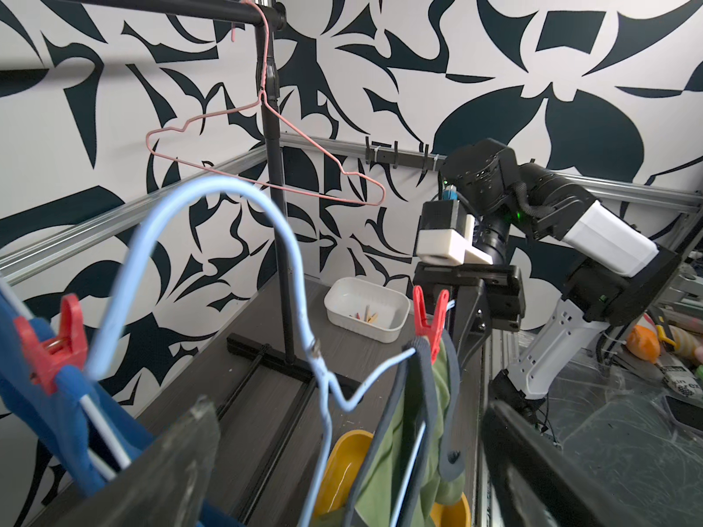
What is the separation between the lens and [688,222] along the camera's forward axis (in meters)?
0.622

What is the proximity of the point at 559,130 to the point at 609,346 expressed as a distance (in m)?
0.565

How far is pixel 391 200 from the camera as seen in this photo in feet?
2.796

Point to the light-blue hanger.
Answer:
[224, 186]

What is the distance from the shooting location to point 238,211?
833 mm

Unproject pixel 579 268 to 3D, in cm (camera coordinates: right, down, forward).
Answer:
(37.8, 0.7, 50.0)

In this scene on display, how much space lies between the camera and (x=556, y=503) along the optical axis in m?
0.063

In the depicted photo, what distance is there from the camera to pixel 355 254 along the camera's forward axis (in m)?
0.990

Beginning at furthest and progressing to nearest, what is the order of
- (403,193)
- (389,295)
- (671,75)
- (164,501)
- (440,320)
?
(389,295) > (403,193) > (671,75) > (440,320) > (164,501)

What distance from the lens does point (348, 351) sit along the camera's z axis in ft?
2.701

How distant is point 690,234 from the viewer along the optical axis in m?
0.617

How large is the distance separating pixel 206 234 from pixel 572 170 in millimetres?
875

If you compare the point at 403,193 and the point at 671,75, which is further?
the point at 403,193

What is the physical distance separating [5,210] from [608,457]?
44.98 inches

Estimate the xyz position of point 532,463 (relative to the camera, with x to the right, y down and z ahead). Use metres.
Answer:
(0.042, 0.043, 0.071)

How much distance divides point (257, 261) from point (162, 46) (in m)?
0.574

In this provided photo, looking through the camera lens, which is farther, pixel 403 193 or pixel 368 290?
pixel 368 290

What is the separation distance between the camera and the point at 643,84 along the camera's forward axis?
0.557 meters
